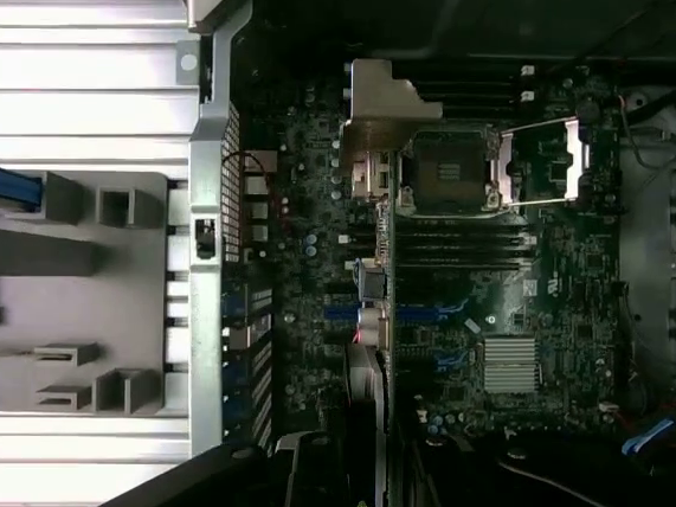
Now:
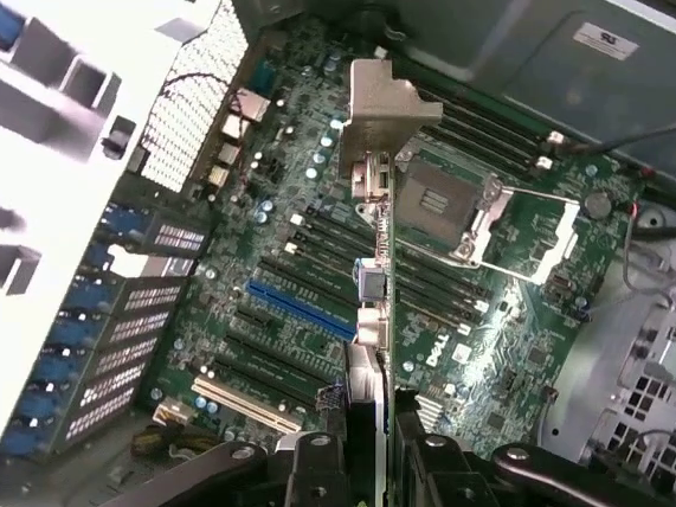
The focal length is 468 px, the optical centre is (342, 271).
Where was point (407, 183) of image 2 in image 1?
[420, 165]
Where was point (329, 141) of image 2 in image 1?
[337, 161]
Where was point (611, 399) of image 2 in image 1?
[672, 268]
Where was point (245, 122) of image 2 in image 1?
[268, 177]
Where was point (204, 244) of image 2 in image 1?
[273, 296]
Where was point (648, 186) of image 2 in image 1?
[623, 74]
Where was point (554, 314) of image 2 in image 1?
[592, 219]
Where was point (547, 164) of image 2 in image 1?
[530, 96]
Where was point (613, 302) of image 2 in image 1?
[639, 186]
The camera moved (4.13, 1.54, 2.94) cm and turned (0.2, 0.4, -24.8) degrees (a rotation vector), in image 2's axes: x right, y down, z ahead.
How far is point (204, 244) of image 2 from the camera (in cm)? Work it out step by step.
Same point in image 1: (273, 296)
Lens distortion: small
Without the rotation = (273, 296) rotated by (-0.2, -0.4, 24.8) degrees = (265, 266)
Disparity in x = 265 − 204 = 61 px
Pixels from centre = 265 − 342 = -77 px
Depth = (focal length × move right − pixels from centre × move ahead) / disparity = (468 × 4.13 − (-77) × 2.94) / 61 = (1932.84 − (-226.38)) / 61 = 2159.22 / 61 = 35.4 cm
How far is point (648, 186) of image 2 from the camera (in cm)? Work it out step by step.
Same point in image 1: (623, 74)
Lens distortion: small
Without the rotation = (623, 74) rotated by (-0.2, -0.4, 24.8) degrees = (674, 211)
Disparity in x = 674 − 648 = 26 px
Pixels from centre = 674 − 342 = 332 px
Depth = (focal length × move right − pixels from centre × move ahead) / disparity = (468 × 4.13 − 332 × 2.94) / 26 = (1932.84 − 976.08) / 26 = 956.76 / 26 = 36.8 cm
